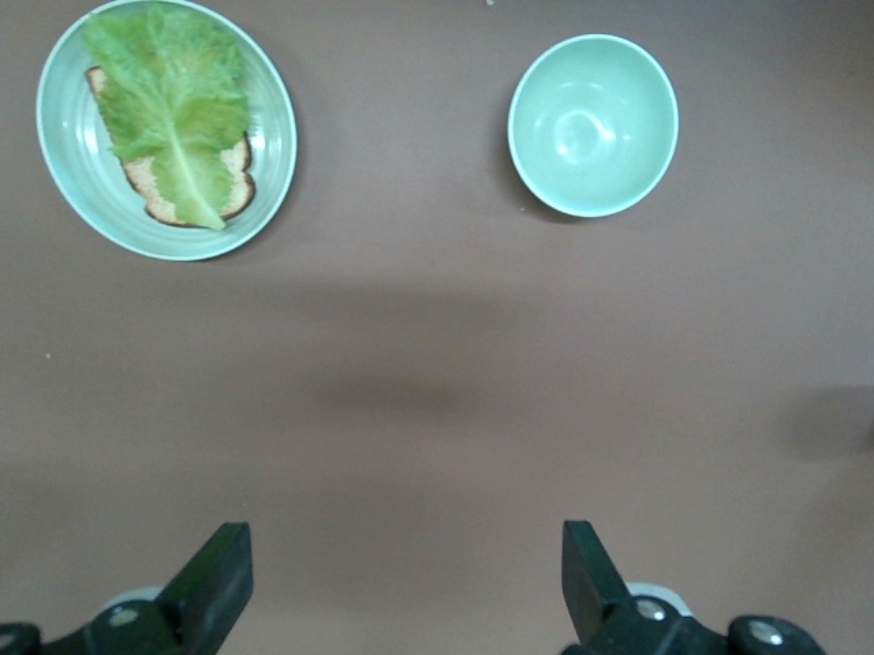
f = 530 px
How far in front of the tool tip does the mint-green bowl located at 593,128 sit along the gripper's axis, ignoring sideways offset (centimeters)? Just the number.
29.6
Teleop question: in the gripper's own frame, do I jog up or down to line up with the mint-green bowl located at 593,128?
up
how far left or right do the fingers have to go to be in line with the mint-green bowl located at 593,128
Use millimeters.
right: 137
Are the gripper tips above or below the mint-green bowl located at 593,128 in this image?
below
